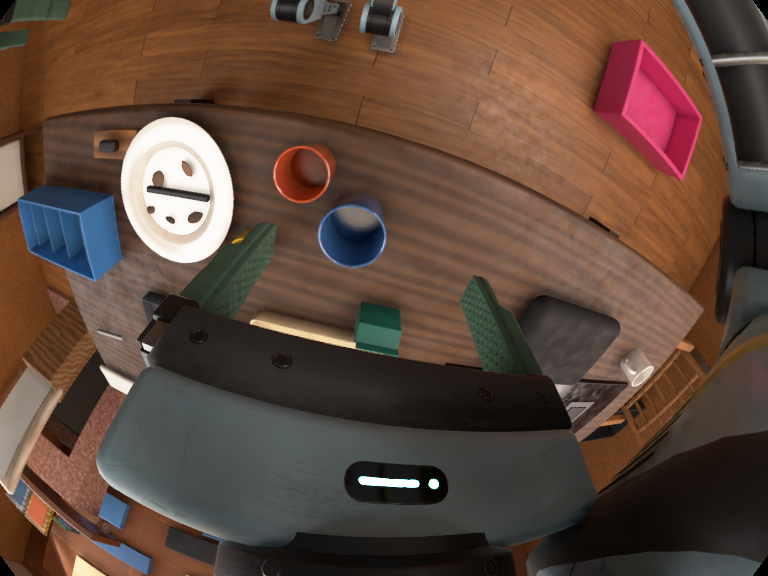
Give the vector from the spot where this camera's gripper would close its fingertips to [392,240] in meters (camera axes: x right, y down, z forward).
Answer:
(0.018, -0.061, 0.280)

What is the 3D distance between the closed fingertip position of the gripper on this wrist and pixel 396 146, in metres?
0.270

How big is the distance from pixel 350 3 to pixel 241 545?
1.301 metres

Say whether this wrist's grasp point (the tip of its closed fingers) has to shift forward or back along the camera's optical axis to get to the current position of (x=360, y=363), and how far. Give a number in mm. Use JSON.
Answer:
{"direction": "back", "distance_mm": 89}

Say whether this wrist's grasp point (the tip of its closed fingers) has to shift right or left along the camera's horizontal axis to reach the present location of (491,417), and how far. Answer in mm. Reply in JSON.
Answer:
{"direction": "right", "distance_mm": 31}

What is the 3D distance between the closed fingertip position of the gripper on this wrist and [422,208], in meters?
0.279

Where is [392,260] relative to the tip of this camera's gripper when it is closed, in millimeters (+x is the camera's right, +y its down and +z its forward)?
(19, -31, 299)

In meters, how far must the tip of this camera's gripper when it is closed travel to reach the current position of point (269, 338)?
0.097

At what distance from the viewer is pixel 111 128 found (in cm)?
28.0

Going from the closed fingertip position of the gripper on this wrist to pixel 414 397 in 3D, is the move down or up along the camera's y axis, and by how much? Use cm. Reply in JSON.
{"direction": "down", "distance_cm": 3.7}

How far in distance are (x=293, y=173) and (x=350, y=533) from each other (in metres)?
0.407

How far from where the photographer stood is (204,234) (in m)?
0.400

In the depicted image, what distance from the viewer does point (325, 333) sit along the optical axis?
50.4cm

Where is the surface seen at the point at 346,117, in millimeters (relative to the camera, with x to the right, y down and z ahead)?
(-149, -679, 975)

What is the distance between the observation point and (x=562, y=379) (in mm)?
569

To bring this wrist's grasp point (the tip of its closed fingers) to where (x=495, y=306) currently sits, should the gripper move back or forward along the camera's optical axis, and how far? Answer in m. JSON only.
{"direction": "back", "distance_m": 0.021}

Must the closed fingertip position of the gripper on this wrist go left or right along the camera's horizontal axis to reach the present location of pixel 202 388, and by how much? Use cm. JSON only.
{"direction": "left", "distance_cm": 3.0}

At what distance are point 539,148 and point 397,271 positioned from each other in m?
1.058

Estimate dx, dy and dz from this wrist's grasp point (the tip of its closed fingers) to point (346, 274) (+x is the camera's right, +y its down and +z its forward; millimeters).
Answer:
(-57, -10, 313)

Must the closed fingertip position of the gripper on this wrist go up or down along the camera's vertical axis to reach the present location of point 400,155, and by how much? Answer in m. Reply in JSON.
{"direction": "up", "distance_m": 0.170}
